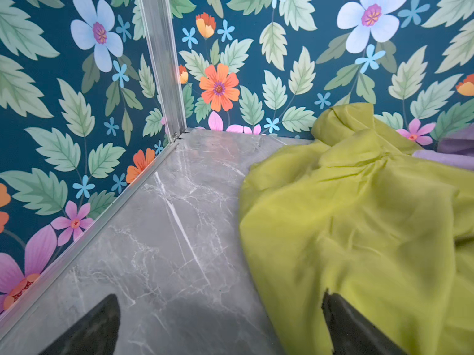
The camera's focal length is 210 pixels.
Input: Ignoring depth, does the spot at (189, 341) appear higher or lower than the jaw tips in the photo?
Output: lower
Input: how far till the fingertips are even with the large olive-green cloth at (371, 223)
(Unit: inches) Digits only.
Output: 2.9
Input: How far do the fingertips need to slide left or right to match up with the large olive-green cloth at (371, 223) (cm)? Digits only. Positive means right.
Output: 12.1
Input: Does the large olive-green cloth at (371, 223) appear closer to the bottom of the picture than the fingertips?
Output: no
